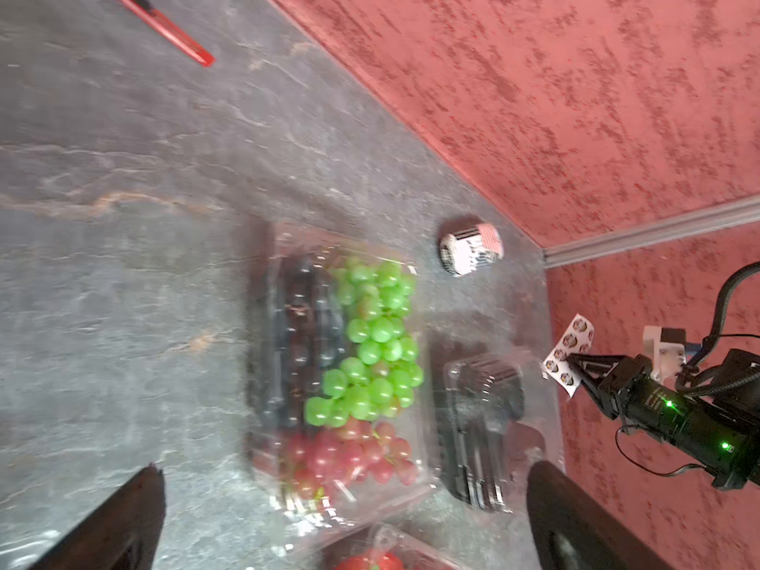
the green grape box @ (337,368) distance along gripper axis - 15 cm
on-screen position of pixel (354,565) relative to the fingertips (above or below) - below
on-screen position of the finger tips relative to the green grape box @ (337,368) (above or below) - below
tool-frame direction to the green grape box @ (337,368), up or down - down
